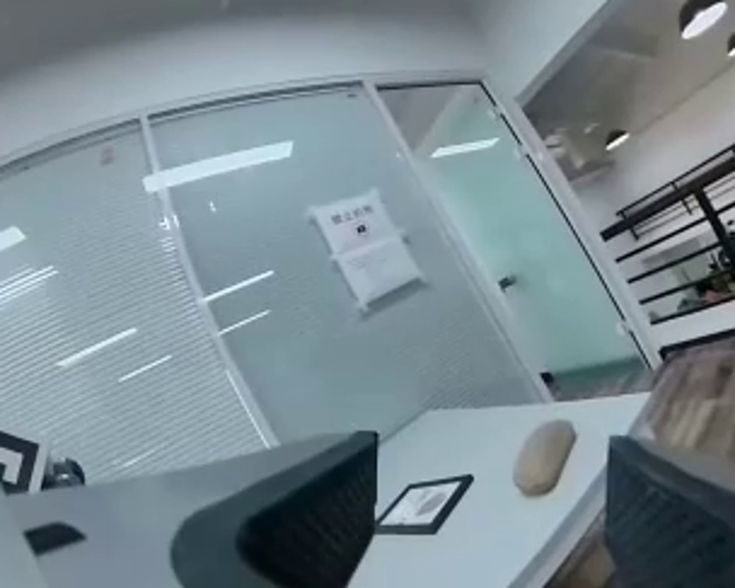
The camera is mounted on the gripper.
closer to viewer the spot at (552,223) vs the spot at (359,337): The spot at (359,337).
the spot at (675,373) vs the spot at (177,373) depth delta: 0.38 m.
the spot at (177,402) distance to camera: 1.23 m.
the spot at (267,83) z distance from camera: 1.69 m.
